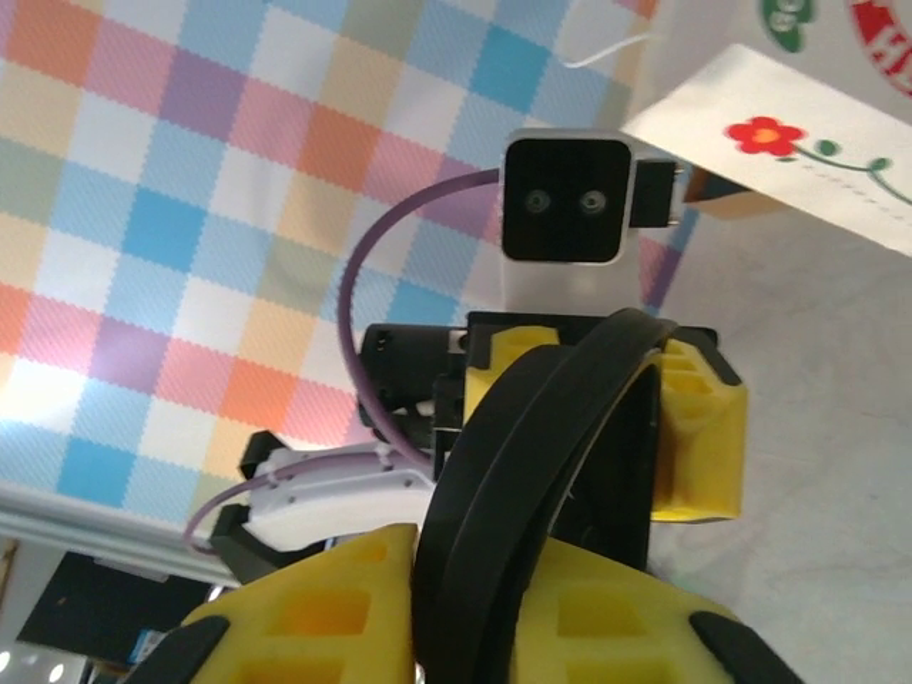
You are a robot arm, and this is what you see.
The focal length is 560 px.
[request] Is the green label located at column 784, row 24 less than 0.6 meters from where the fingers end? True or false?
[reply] True
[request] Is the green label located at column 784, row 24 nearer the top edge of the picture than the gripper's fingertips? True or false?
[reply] True
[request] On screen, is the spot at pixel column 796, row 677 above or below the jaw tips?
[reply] Below
